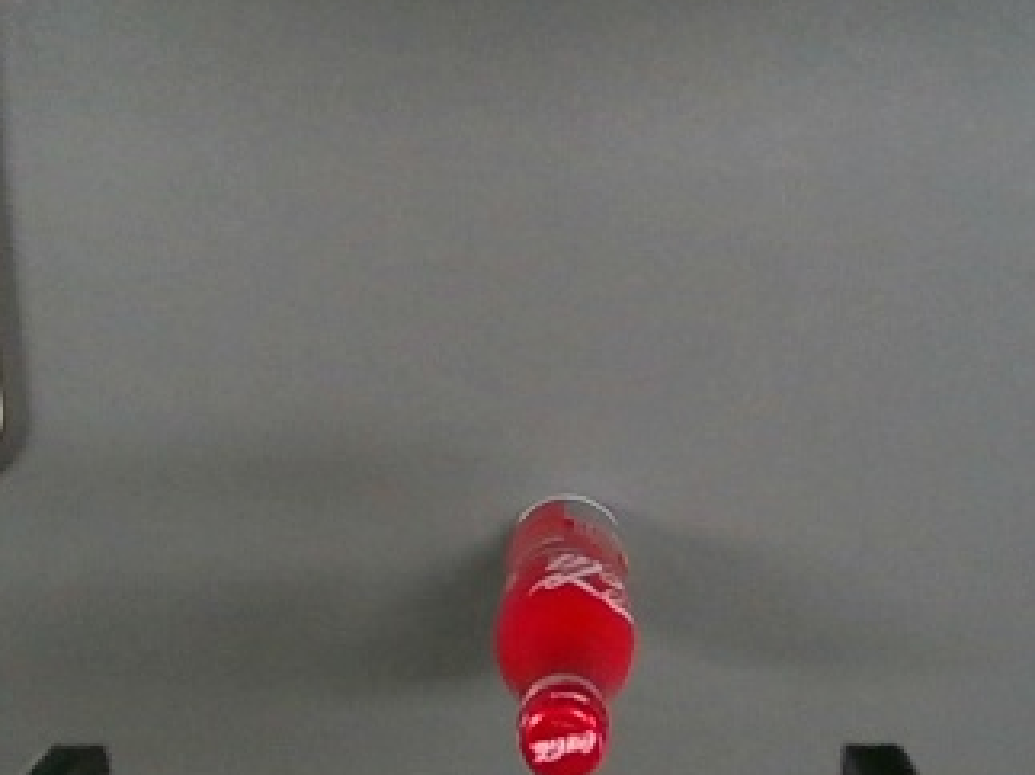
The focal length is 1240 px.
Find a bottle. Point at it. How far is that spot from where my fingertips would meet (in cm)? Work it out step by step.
Where the fingertips would meet: pixel (463, 768), depth ~ 15.5 cm
Bottle: pixel (565, 616), depth ~ 43.2 cm
Ahead = object depth - fingertip depth = 43.2 - 15.5 = 27.7 cm
Right of the fingertips ~ 1.8 cm
Down from the fingertips ~ 4.2 cm
Distance = sqrt(ahead**2 + right**2 + down**2) = sqrt(27.7**2 + 1.8**2 + 4.2**2) = 28.1 cm
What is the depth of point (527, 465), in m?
0.560
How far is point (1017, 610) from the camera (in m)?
0.566
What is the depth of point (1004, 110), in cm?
53.1
